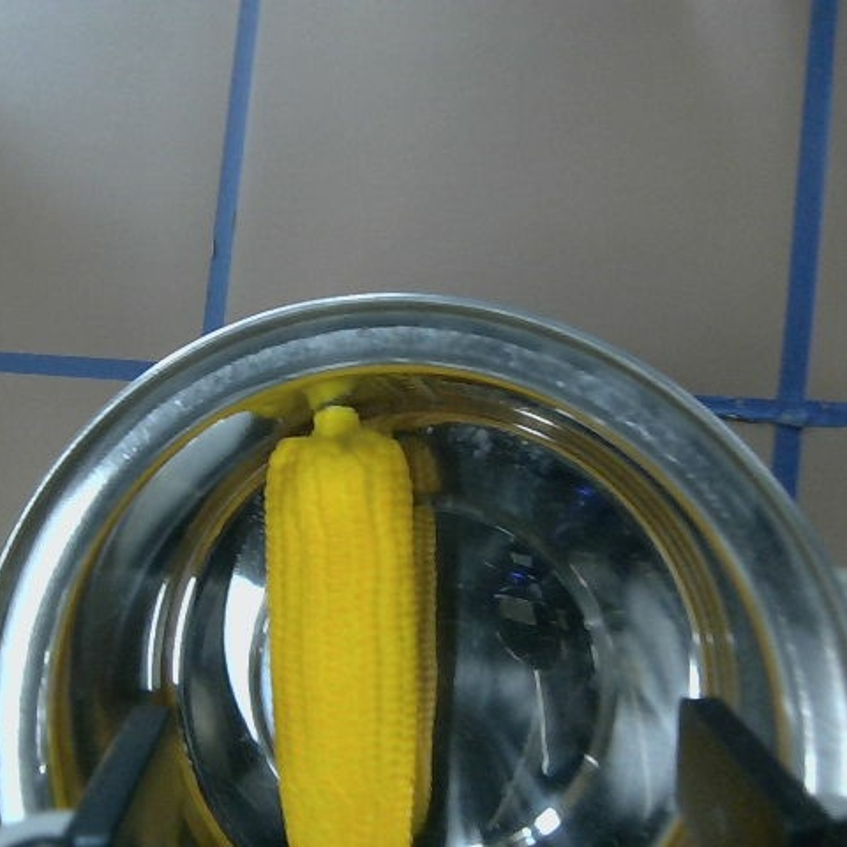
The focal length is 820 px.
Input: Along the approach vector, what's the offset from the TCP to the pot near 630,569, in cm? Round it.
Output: Depth-wise, along the approach, the pot near 630,569 lies in front of the fingers by 11 cm.
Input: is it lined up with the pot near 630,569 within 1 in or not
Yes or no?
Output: No.
